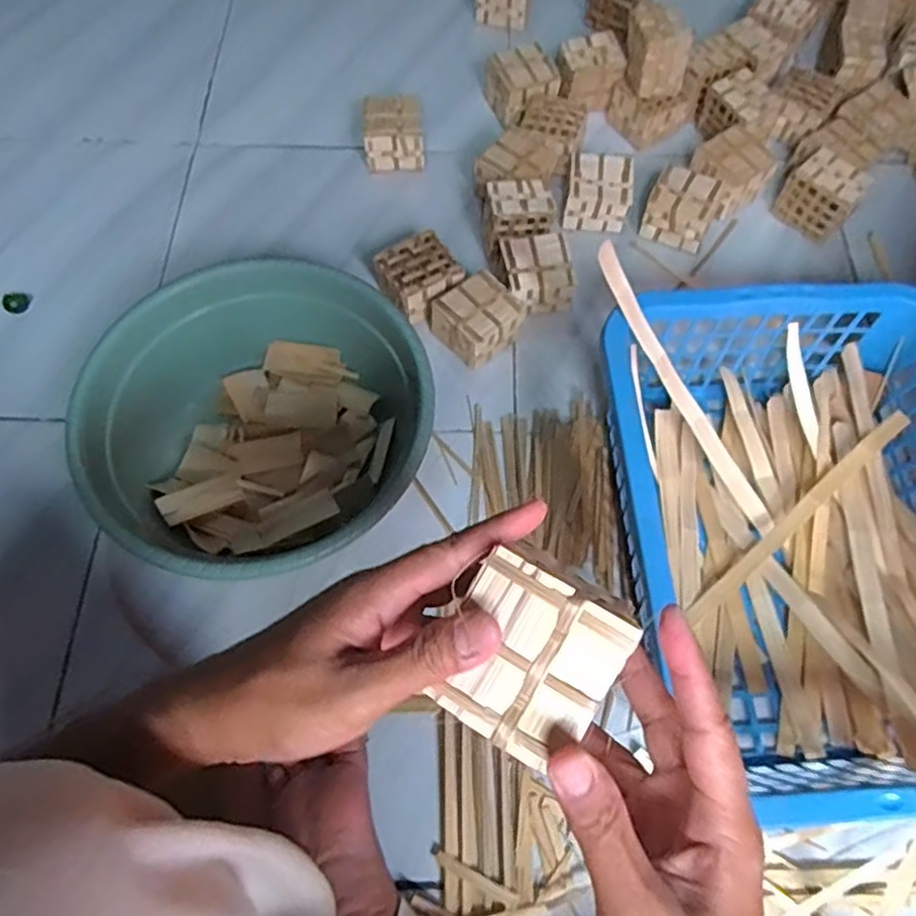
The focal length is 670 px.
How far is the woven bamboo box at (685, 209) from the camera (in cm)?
76.3
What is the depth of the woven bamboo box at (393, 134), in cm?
80.0
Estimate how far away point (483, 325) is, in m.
0.675
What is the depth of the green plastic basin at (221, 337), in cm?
62.8
